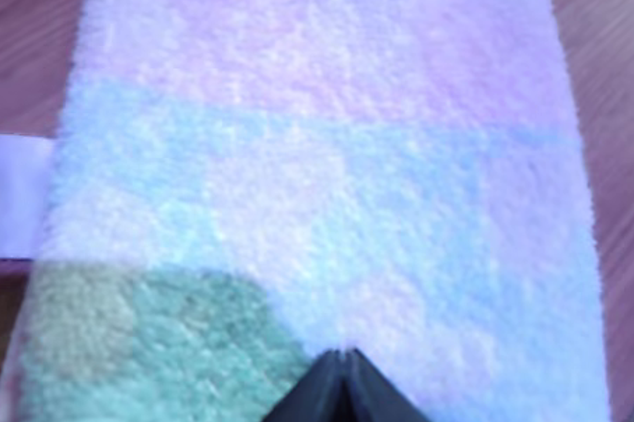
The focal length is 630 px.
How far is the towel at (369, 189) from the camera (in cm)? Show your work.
Physical span ≈ 12.9 cm
Endpoints: (51, 191), (589, 189)
Apparent span = sqrt((589 - 51)^2 + (191 - 189)^2) = 538 px
Depth = focal length * physical span / apparent span = 630 * 12.9 / 538 = 15.1 cm
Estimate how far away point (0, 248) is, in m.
0.132
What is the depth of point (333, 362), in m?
0.124
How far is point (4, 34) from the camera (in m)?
0.157
